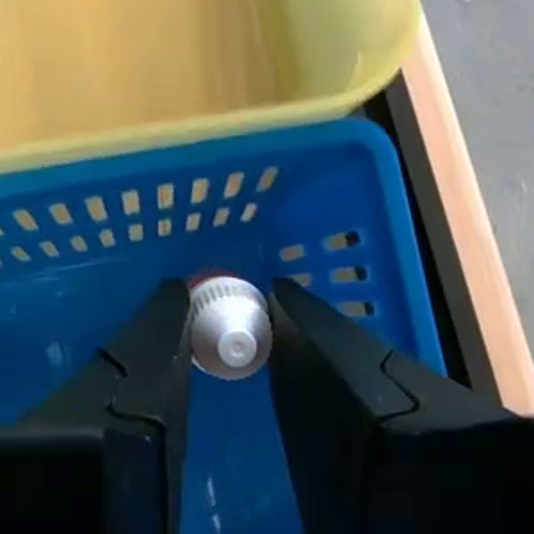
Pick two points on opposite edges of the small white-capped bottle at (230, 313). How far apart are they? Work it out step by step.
Real size ≈ 1.8 cm
Endpoints: (230, 276), (230, 380)
Size in pixels = 380 − 276 = 104 px
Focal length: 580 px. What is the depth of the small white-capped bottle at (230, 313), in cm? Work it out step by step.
Depth = focal length × real size / size in pixels = 580 × 1.8 / 104 = 10.0 cm
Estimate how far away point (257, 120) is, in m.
0.098
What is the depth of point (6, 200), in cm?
10.2
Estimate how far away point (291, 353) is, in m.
0.086
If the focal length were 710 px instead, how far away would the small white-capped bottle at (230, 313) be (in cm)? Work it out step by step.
Depth = focal length × real size / size in pixels = 710 × 1.8 / 104 = 12.3 cm
